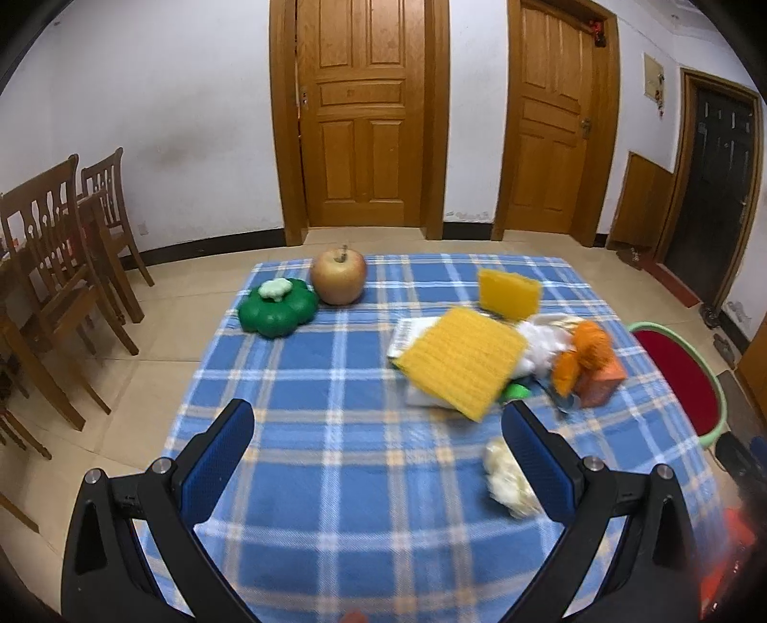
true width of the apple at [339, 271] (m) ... 0.064
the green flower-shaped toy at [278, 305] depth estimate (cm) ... 31.1
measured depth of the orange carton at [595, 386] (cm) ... 20.3
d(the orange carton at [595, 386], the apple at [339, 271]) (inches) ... 11.2
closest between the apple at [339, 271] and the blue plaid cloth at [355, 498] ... blue plaid cloth
